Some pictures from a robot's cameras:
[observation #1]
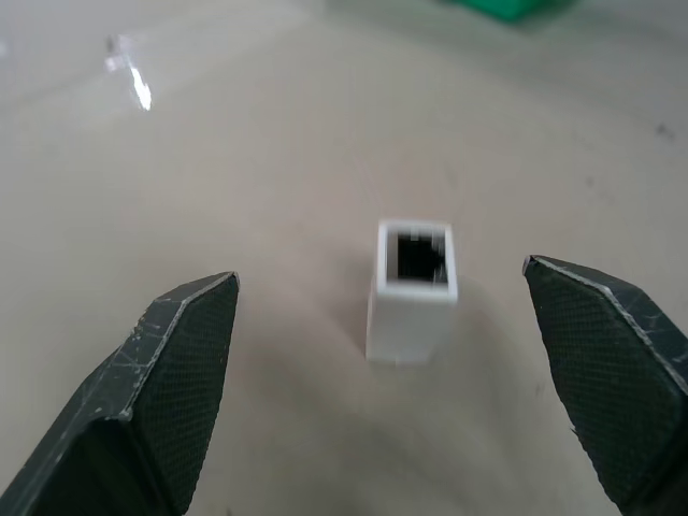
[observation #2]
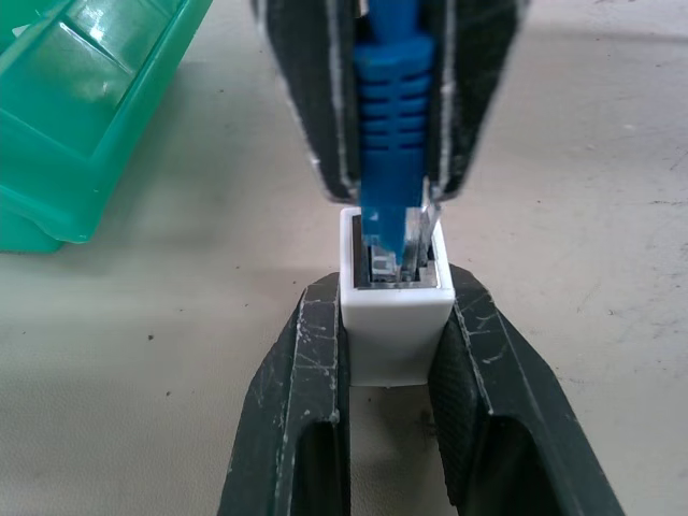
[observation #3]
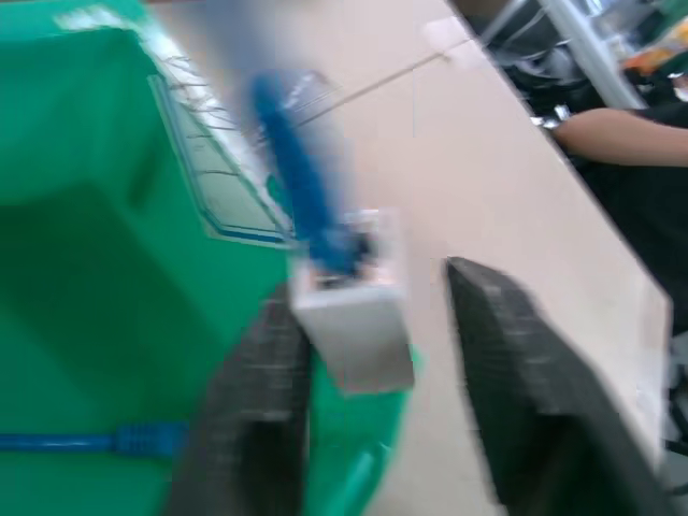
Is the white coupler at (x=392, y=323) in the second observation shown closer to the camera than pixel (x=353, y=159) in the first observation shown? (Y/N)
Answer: Y
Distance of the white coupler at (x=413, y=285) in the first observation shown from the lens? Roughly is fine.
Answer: roughly 3 inches
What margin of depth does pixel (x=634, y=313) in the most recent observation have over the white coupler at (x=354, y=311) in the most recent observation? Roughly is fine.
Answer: roughly 14 inches
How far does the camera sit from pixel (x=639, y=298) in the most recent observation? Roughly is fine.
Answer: roughly 18 inches
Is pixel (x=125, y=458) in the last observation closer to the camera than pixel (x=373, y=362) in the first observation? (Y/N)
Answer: N
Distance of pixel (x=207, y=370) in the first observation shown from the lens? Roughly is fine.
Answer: roughly 3 inches
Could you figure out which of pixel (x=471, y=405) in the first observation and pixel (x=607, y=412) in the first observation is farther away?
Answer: pixel (x=471, y=405) in the first observation
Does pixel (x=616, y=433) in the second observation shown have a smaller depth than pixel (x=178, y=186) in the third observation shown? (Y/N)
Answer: Y
